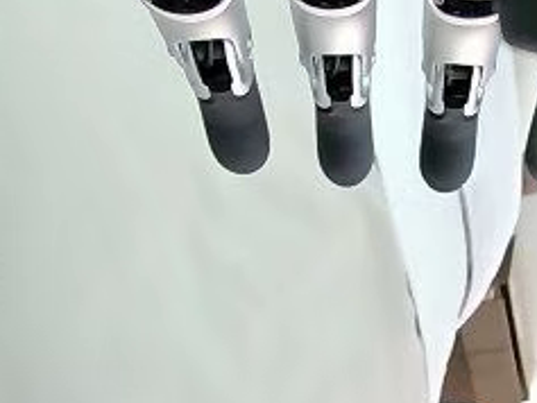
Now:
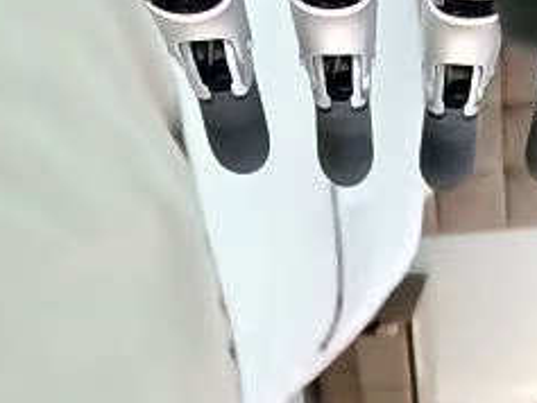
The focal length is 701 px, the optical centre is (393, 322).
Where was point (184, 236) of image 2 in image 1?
[381, 231]
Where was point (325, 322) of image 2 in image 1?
[461, 291]
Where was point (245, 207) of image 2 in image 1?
[410, 196]
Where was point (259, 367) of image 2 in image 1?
[435, 342]
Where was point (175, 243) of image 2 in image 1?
[378, 238]
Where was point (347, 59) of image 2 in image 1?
on the gripper
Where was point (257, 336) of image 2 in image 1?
[430, 313]
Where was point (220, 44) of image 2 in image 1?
on the gripper
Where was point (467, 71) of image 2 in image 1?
on the gripper
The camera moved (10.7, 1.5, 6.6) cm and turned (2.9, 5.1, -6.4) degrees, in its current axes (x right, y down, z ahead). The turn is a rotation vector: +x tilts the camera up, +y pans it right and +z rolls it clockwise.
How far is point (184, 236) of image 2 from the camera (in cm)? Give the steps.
In image 1: (381, 231)
Lens distortion: small
Corrected for the turn = (381, 231) rotated by (-2.9, -5.1, 6.4) degrees = (327, 262)
Shift in x = 327 − 184 = 143 px
Pixels from centre = 327 − 393 = -66 px
Depth = (focal length × move right − pixels from centre × move ahead) / shift = (701 × 10.7 − (-66) × 6.6) / 143 = (7500.7 − (-435.6)) / 143 = 7936.3 / 143 = 55.5 cm
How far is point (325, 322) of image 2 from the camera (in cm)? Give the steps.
In image 1: (461, 291)
Lens distortion: small
Corrected for the turn = (461, 291) rotated by (-2.9, -5.1, 6.4) degrees = (400, 331)
Shift in x = 400 − 325 = 75 px
Pixels from centre = 400 − 393 = 7 px
Depth = (focal length × move right − pixels from centre × move ahead) / shift = (701 × 10.7 − 7 × 6.6) / 75 = (7500.7 − 46.2) / 75 = 7454.5 / 75 = 99.4 cm
